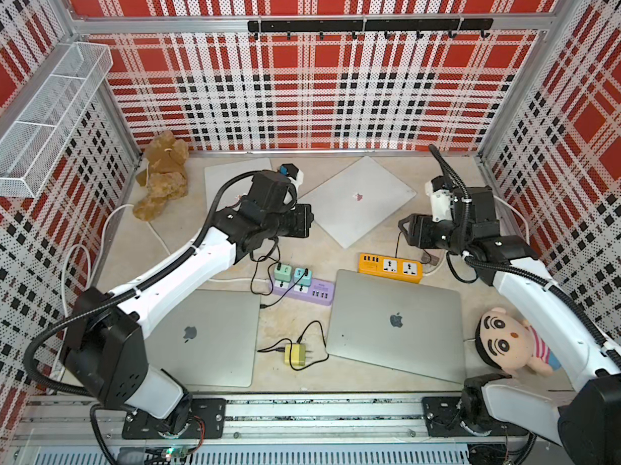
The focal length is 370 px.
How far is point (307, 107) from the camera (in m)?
1.157
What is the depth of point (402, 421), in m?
0.762
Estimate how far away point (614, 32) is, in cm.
77.0
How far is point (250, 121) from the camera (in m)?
1.207
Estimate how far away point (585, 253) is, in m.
0.859
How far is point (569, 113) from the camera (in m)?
0.898
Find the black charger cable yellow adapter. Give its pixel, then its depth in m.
(295, 354), 0.811 m
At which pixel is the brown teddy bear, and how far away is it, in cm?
(164, 176), 97.1 cm
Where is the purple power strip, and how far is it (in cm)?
(320, 291), 89.3 cm
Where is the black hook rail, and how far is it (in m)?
(355, 26), 0.906 m
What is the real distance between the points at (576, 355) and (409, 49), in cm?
80.2
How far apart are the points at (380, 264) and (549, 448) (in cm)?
47.5
